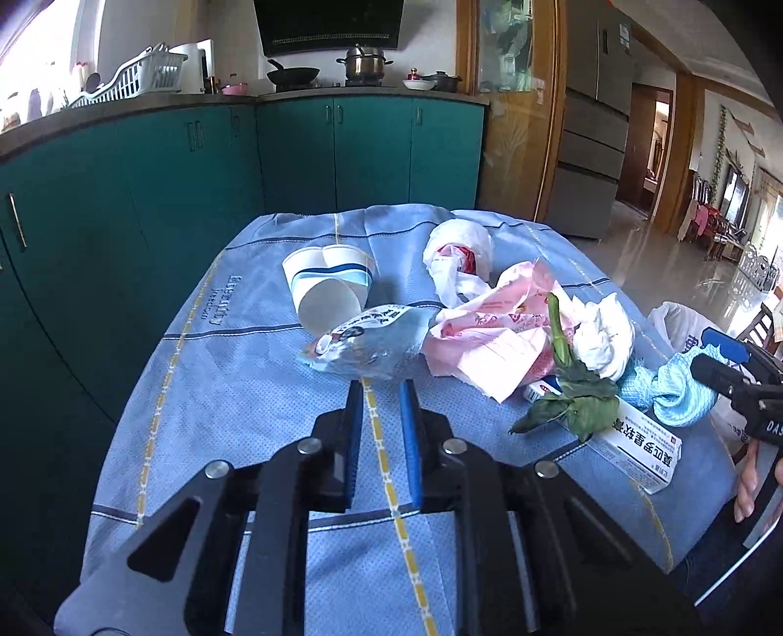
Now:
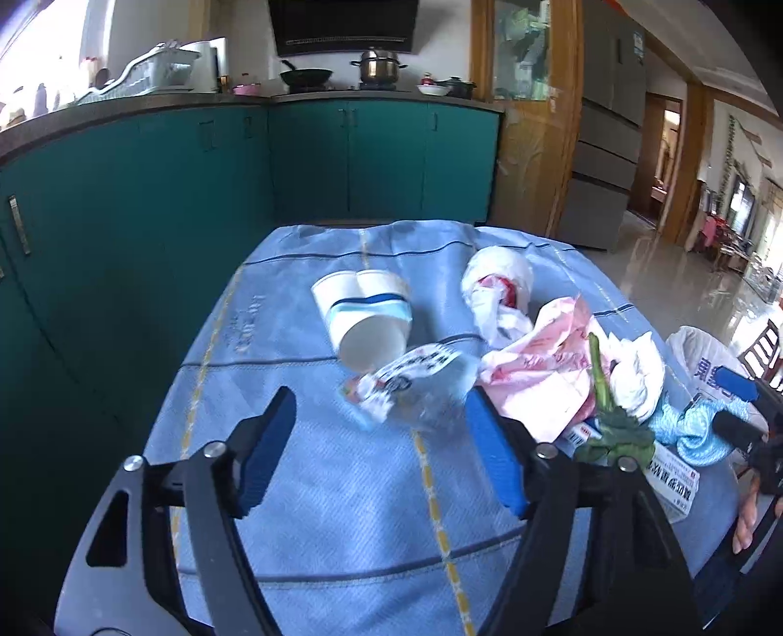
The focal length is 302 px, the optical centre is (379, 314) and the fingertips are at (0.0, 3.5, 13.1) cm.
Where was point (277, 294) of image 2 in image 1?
[253, 274]
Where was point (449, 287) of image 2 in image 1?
[414, 262]
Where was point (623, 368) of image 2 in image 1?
[587, 329]
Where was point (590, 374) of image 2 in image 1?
[547, 332]
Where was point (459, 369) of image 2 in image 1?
[410, 323]
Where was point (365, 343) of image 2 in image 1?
[322, 305]
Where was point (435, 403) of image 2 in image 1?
[388, 357]
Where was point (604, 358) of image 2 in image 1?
[566, 319]
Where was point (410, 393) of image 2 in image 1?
[364, 347]
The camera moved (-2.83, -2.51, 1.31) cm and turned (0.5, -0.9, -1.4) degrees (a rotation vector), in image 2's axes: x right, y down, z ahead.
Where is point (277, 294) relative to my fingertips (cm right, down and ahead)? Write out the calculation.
Match in image 1: (253, 274)
Lens distortion: too large to triangulate
Depth by eye ≈ 30.4 cm
Right of the camera ≈ -10.7 cm
Down from the camera ≈ -2.1 cm
From the fingertips = (right, down, depth) - fingertips = (-10.7, -2.1, 30.4) - (0.0, 3.5, 13.1) = (-10.7, -5.6, 17.3) cm
Would closing now pinch that exact spot? no
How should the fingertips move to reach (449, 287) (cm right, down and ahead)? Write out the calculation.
Match in image 1: (414, 262)
Lens distortion: small
With the camera's turn undone = (414, 262) rotated by (-0.5, 0.9, 1.4) degrees = (420, 266)
Disparity in x = 420 - 449 = -29 px
Pixels from centre = 420 - 379 = 41 px
Depth = (focal length · move right - pixels from centre · move ahead) / disparity = (302 · (-2.83) - 41 · 1.31) / (-29) = (-854.66 - 53.71) / (-29) = -908.37 / (-29) = 31.3 cm
Right of the camera = (x - centre x) · depth / focal length = (449 - 379) · 31.3 / 302 = 7.3 cm
Down from the camera = (y - centre y) · depth / focal length = (287 - 314) · 31.3 / 302 = -2.8 cm
From the fingertips = (right, down, depth) - fingertips = (7.3, -2.8, 31.3) - (0.0, 3.5, 13.1) = (7.3, -6.3, 18.2) cm
Would closing now pinch that exact spot? no
